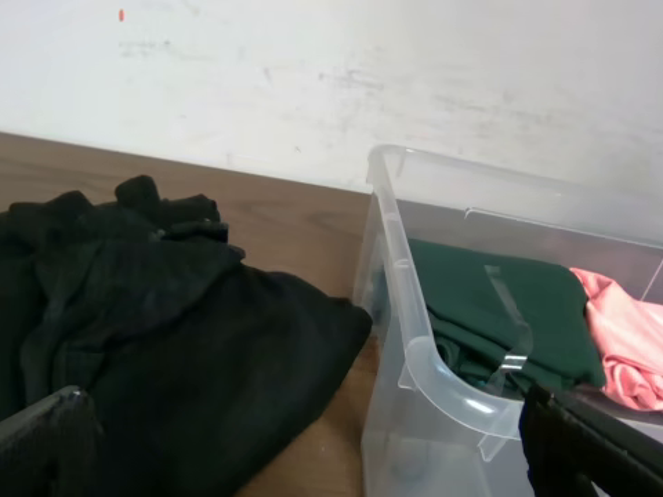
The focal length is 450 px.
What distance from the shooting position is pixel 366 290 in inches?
14.34

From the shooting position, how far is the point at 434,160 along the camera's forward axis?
379 millimetres

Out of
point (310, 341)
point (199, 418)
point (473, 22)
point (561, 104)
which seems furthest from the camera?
point (561, 104)

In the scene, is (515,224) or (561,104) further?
(561,104)

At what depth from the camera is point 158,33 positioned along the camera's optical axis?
0.509 meters

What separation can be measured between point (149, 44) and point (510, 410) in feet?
1.774

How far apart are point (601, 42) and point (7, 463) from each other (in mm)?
668

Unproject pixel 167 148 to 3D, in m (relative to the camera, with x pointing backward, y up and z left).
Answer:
(-0.580, 0.133, 0.218)

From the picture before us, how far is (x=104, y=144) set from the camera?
0.570 meters

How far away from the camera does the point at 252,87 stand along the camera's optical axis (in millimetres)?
548

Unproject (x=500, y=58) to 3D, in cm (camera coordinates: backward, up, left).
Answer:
(-55.1, 22.8, -20.1)

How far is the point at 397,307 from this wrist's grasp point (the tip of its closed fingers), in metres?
0.116

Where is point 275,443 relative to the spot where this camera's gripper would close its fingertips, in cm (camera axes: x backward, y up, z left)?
(-15.1, -7.4, 2.3)

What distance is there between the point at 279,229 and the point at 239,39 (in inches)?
9.10

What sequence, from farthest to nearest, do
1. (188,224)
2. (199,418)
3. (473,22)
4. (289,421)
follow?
(473,22)
(188,224)
(289,421)
(199,418)

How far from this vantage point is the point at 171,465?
0.692 feet

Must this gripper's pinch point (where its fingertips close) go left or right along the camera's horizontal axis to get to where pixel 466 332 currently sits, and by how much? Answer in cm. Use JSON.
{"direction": "right", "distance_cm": 9.8}

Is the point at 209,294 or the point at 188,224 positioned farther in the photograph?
the point at 188,224

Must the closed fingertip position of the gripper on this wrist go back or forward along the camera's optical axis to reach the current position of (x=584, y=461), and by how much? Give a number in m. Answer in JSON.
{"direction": "back", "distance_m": 0.019}

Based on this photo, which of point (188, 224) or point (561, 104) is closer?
point (188, 224)

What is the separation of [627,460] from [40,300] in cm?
30.4

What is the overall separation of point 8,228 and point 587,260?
0.493 meters

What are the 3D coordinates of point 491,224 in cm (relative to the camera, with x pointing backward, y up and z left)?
(-41.1, 2.1, -14.1)

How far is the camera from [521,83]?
22.38 inches

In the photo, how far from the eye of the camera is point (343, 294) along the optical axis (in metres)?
0.422

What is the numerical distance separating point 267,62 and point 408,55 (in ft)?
0.553

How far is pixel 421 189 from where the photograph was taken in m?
0.391
